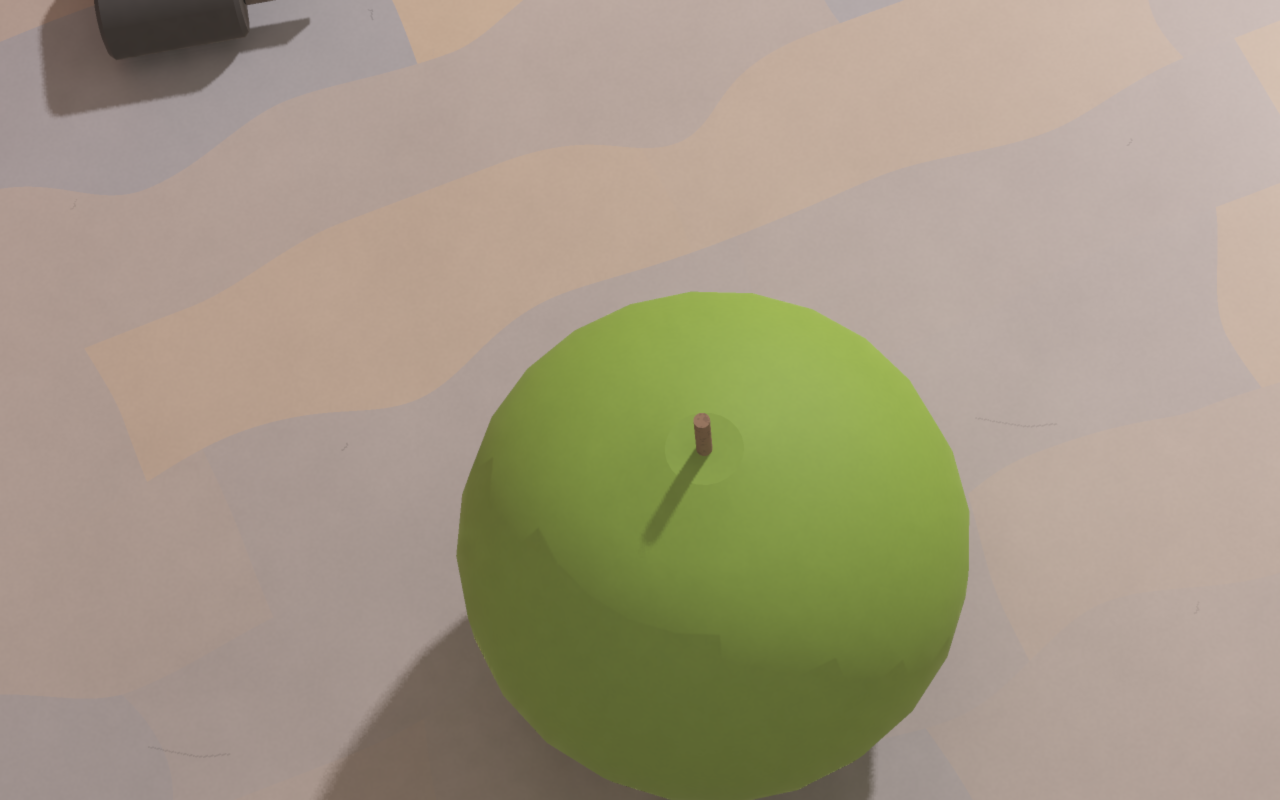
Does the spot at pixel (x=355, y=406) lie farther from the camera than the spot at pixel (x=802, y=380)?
Yes
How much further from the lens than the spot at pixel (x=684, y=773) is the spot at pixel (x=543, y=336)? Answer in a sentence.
The spot at pixel (x=543, y=336) sits 3.4 in further back.
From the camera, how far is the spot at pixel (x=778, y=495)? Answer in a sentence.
The camera is 16.5 in from the spot at pixel (x=778, y=495).
